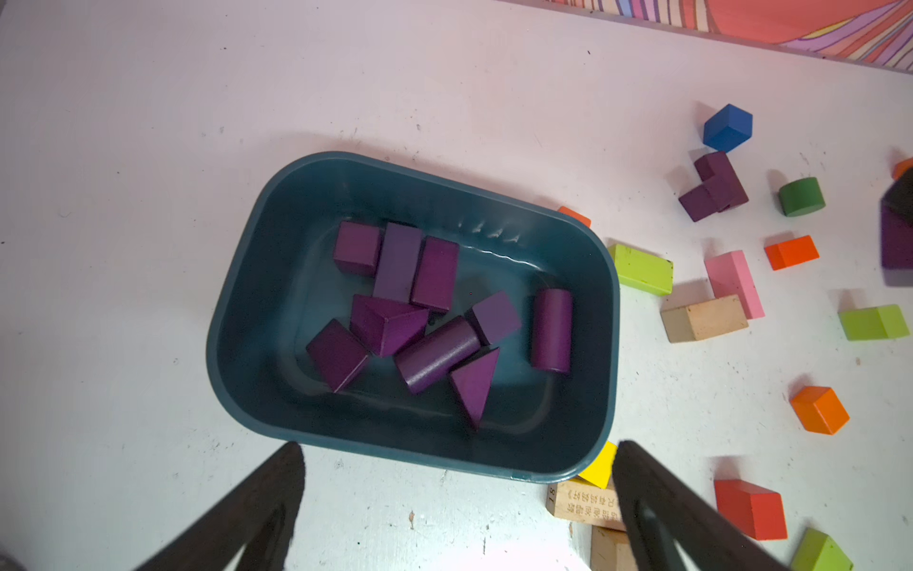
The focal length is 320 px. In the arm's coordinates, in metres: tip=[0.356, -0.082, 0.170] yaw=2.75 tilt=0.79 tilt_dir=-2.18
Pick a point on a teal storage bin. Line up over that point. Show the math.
Teal storage bin: pixel (592, 395)
Where the gripper would land: (417, 415)
Gap right in the picture ≈ 0.115 m
Gap up in the picture ≈ 0.012 m
Picture right, in the arm's axes = (cos(yaw), sin(yaw)) = (cos(2.75), sin(2.75)) = (-0.924, 0.382)
Picture up, in the arm's axes = (-sin(yaw), cos(yaw)) = (-0.382, -0.924)
Move = gap right * picture right + gap up * picture up = 0.115 * (-0.924, 0.382) + 0.012 * (-0.382, -0.924) = (-0.111, 0.033) m
New position = tip + move = (0.356, -0.082) + (-0.111, 0.033) = (0.245, -0.049) m
Distance to move = sqrt((-0.111)^2 + 0.033^2) = 0.116 m
Lined up already (within 0.02 m)? 0.116 >= 0.02, so no
